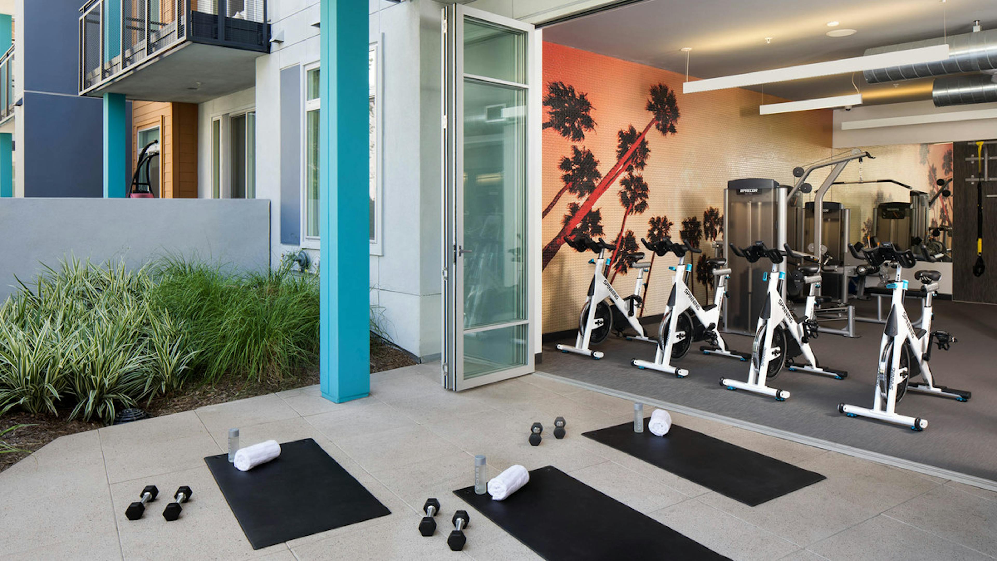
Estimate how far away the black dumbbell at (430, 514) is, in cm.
257.2
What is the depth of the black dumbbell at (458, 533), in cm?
245.7
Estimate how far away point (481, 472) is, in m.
2.941
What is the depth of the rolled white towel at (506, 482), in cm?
287.7
